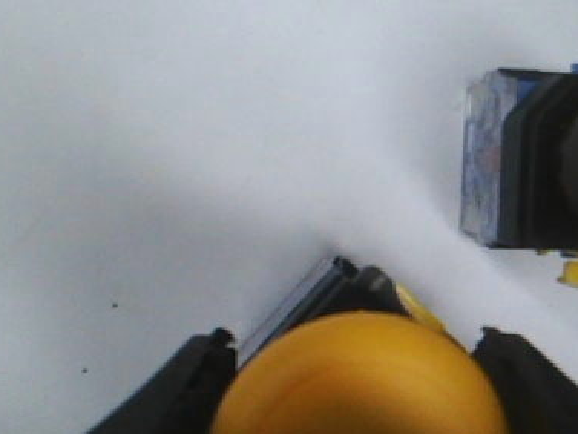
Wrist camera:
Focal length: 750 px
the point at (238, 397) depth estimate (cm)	9.9
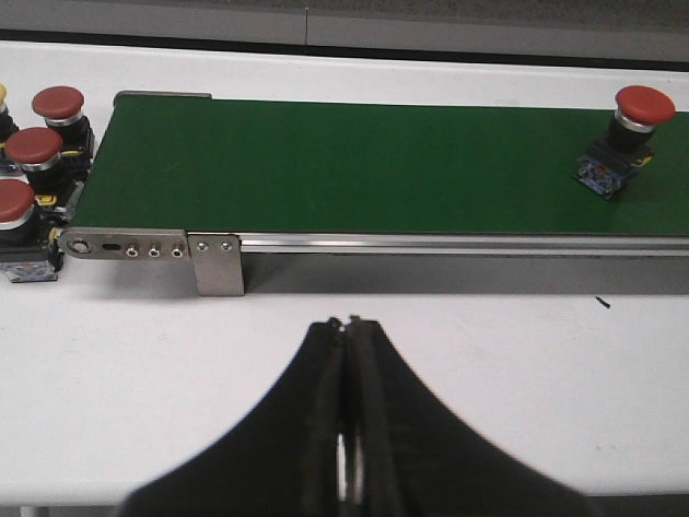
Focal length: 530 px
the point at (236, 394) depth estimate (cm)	35.8
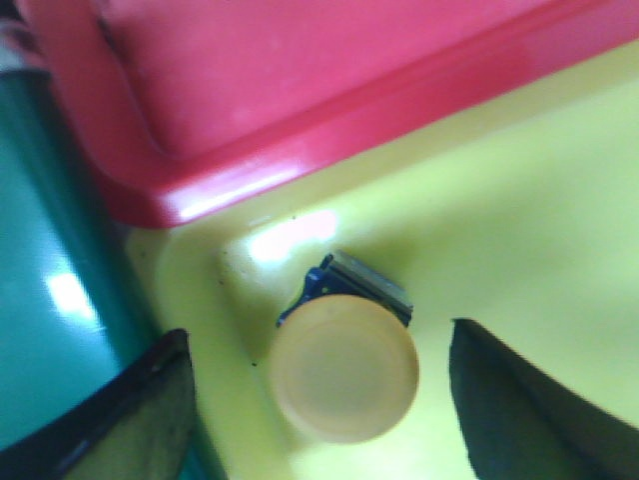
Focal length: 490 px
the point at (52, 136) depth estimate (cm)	13.7
